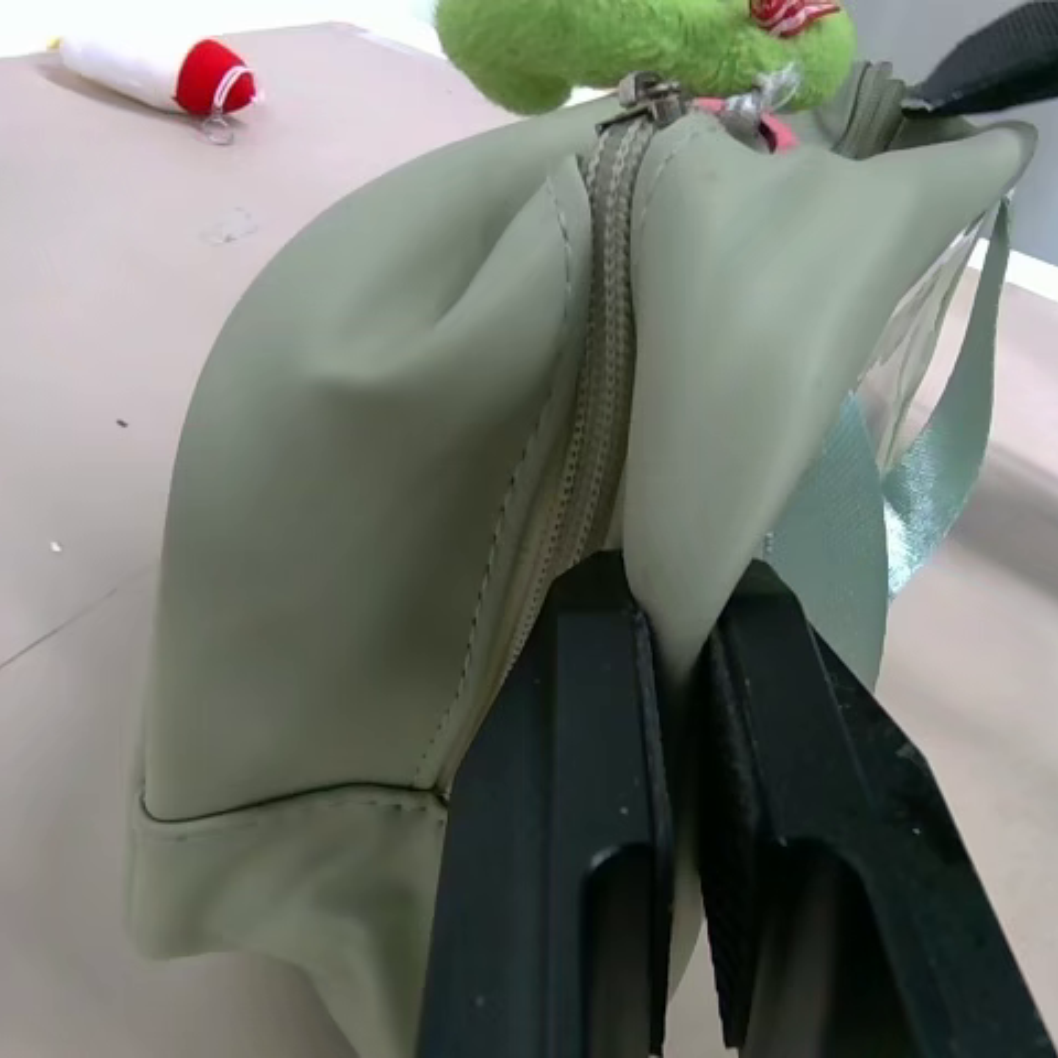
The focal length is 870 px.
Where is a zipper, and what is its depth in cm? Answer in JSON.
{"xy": [571, 519], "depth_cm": 9.8}
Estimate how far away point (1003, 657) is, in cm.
29.3
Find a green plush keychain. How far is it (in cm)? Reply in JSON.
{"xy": [523, 49], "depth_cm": 13.7}
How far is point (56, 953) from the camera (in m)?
0.16
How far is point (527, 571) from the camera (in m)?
0.10
